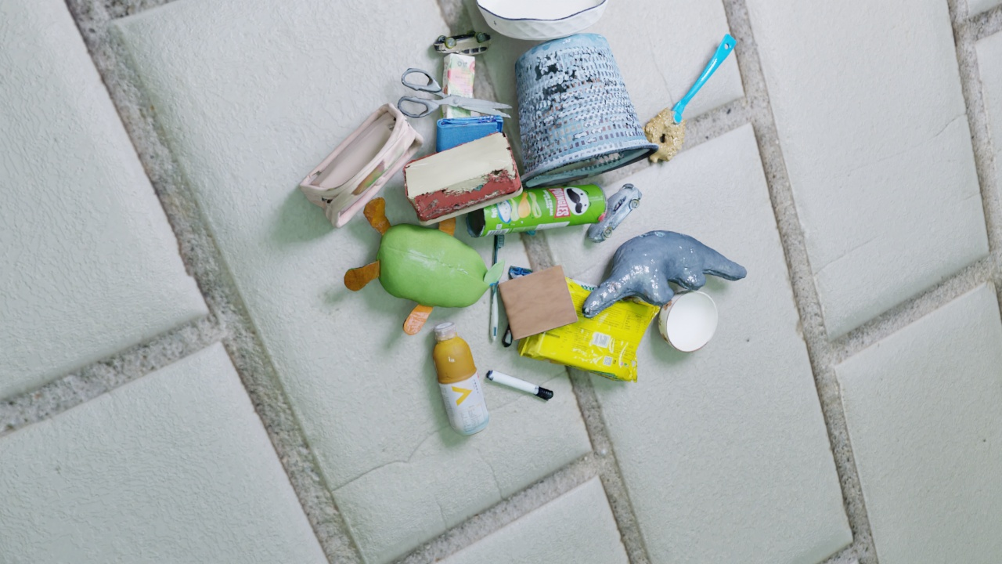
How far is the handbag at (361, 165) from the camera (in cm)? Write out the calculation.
Opposite edges: (315, 204), (406, 117)
True span parallel to the image plane ~ 18.0 cm
Span in pixels = sqrt((406 - 315)**2 + (204 - 117)**2) = 126 px
Focal length ~ 720 px
Depth = focal length * true span / span in pixels = 720 * 18.0 / 126 = 102.9 cm
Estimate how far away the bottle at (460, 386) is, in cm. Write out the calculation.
Opposite edges: (443, 323), (473, 434)
True span parallel to the image plane ~ 19.3 cm
Span in pixels = sqrt((473 - 443)**2 + (434 - 323)**2) = 115 px
Depth = focal length * true span / span in pixels = 720 * 19.3 / 115 = 120.8 cm
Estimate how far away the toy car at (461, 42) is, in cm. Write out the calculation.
Opposite edges: (434, 41), (489, 44)
True span parallel to the image plane ~ 8.7 cm
Span in pixels = sqrt((489 - 434)**2 + (44 - 41)**2) = 55 px
Depth = focal length * true span / span in pixels = 720 * 8.7 / 55 = 113.9 cm
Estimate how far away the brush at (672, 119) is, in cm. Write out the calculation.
Opposite edges: (735, 40), (651, 142)
True span parallel to the image plane ~ 23.2 cm
Span in pixels = sqrt((735 - 651)**2 + (142 - 40)**2) = 132 px
Depth = focal length * true span / span in pixels = 720 * 23.2 / 132 = 126.5 cm
